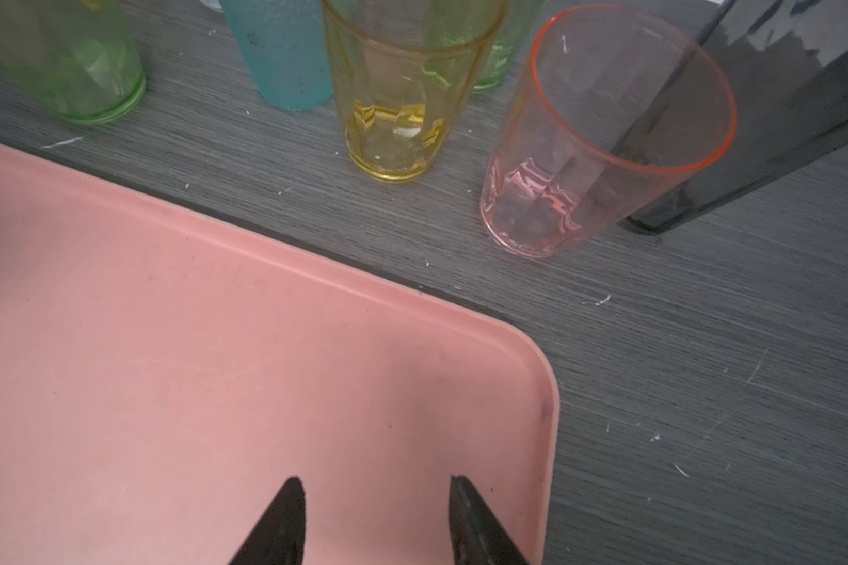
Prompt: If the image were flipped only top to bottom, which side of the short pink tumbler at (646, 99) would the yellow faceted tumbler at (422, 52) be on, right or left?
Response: left

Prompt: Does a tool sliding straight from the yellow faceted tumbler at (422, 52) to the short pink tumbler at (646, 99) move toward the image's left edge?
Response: no

